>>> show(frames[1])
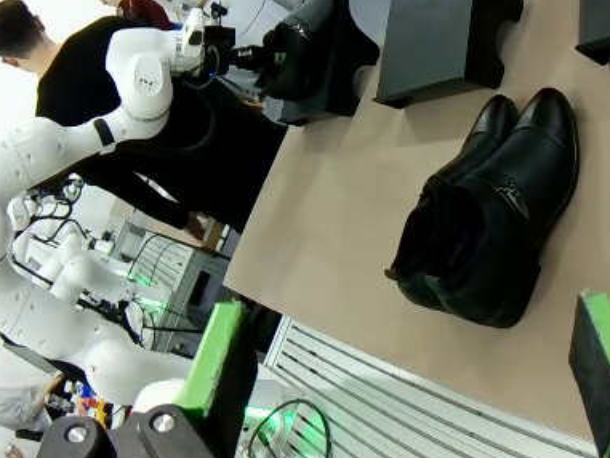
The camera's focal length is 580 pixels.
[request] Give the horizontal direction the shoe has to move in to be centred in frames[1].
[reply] Left
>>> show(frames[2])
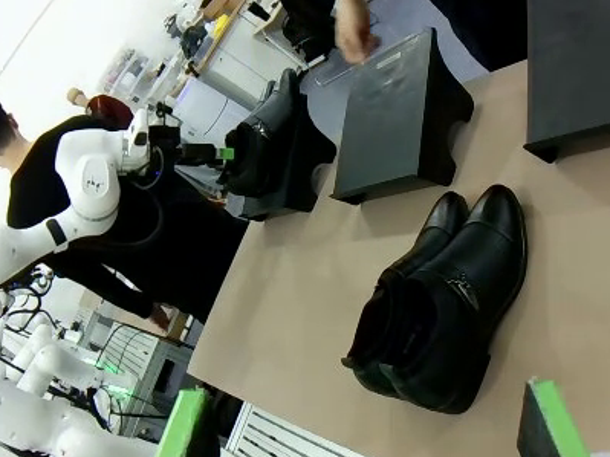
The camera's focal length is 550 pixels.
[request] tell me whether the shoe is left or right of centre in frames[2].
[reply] Right
